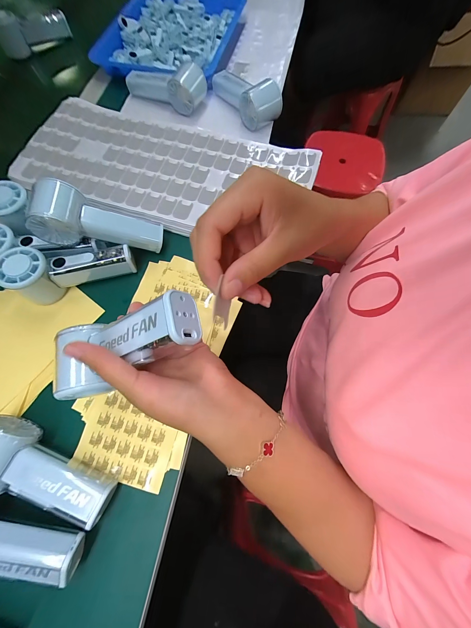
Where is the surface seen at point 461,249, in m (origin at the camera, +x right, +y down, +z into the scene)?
(0.161, -0.046, 0.171)

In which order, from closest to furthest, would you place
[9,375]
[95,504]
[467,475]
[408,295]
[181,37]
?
1. [467,475]
2. [408,295]
3. [95,504]
4. [9,375]
5. [181,37]

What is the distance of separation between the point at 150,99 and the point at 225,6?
36.6cm

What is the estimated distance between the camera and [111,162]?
403 mm

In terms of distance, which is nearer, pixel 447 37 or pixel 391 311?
pixel 391 311

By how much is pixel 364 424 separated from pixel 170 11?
0.950 m

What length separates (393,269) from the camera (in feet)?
0.664

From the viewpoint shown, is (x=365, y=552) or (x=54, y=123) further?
(x=54, y=123)

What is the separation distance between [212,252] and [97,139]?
44.6 cm

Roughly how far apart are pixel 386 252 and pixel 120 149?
0.447m

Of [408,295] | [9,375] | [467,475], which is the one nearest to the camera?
[467,475]

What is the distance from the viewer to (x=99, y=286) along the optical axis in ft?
1.128

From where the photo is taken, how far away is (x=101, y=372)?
170mm

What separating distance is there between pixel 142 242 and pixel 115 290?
80mm

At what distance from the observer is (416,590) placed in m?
0.166

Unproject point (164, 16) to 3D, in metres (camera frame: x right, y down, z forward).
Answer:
(-0.171, -0.718, 0.579)

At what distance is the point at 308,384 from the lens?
13.89 inches

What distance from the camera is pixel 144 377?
175 mm

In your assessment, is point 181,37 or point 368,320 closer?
point 368,320

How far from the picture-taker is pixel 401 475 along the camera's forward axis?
160mm

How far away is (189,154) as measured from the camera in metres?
0.405

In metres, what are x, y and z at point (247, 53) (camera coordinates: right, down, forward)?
(0.026, -0.578, 0.532)

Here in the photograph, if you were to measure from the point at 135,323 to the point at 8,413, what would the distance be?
0.247m
